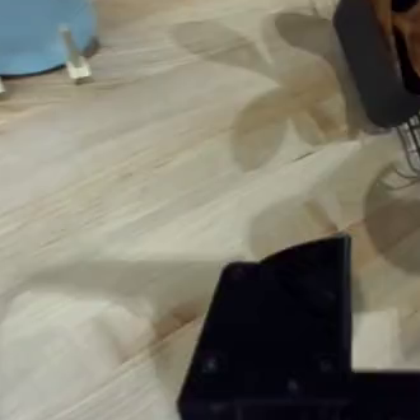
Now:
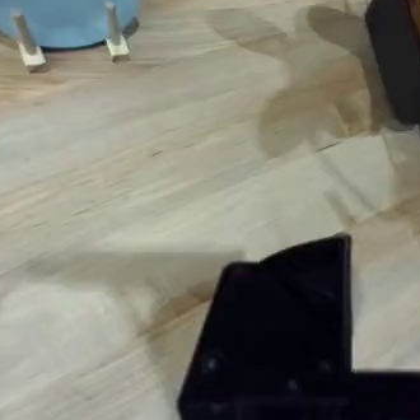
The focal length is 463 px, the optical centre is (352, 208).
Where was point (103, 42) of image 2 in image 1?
[63, 65]
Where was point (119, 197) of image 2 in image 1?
[90, 224]
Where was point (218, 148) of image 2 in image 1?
[191, 165]
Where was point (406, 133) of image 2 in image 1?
[384, 136]
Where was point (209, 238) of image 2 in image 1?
[187, 258]
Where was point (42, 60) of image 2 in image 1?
[0, 89]
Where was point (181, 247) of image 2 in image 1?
[158, 270]
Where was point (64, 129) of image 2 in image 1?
[29, 157]
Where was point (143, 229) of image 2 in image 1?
[118, 254]
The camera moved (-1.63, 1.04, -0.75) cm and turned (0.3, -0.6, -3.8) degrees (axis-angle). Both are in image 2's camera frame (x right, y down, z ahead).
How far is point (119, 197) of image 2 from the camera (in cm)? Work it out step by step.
In image 1: (90, 224)
Lens distortion: small
With the camera's turn undone = (90, 224) rotated by (-0.3, 0.6, 3.8) degrees = (96, 209)
Disparity in x = 96 - 119 = -23 px
Pixels from centre = 96 - 352 = -256 px
Depth = (focal length * move right - pixels from centre * move ahead) / disparity = (463 * (-1.63) - (-256) * (-0.75)) / (-23) = (-754.69 - 192) / (-23) = -946.69 / (-23) = 41.2 cm
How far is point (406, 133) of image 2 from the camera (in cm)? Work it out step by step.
In image 1: (384, 136)
Lens distortion: small
With the camera's turn undone = (384, 136) rotated by (-0.3, 0.6, 3.8) degrees = (393, 141)
Disparity in x = 393 - 406 = -13 px
Pixels from centre = 393 - 352 = 41 px
Depth = (focal length * move right - pixels from centre * move ahead) / disparity = (463 * (-1.63) - 41 * (-0.75)) / (-13) = (-754.69 - (-30.75)) / (-13) = -723.94 / (-13) = 55.7 cm
